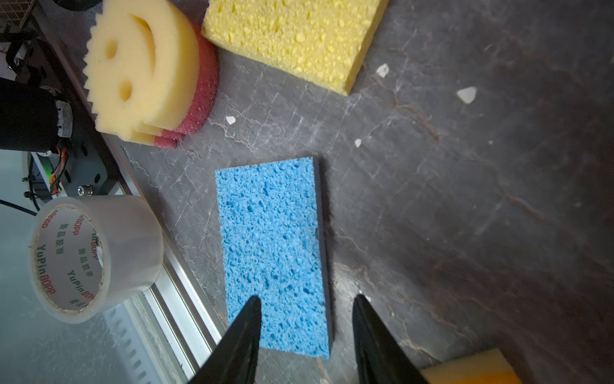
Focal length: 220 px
Query: Estimate the sideways and vertical offset of the blue sponge at (267, 195) from the gripper's line of sight. Roughly is fine. Use a full sentence.
Result: Aiming the tool tip at the blue sponge at (267, 195) without moving forward requires 1 inch to the left and 1 inch up.
Query: Find the distance between the yellow sponge at (312, 39) and the camera. Roughly is fine. Use a full sentence.
Result: The camera sees the yellow sponge at (312, 39) at a depth of 5 inches.
Query: Is the yellow sponge at (312, 39) higher or lower than the gripper's aim point in the wrist camera, and by what distance? Roughly is fine. Use a full sentence.
Result: In the gripper frame, the yellow sponge at (312, 39)'s up/down displacement from the approach line is 4 inches up.
Query: How far in the gripper's pointing direction does the blue sponge at (267, 195) lie beyond the fingertips? Roughly is fine. Use a full sentence.
Result: In the pointing direction, the distance still to close between the jaws and the blue sponge at (267, 195) is 3 inches.
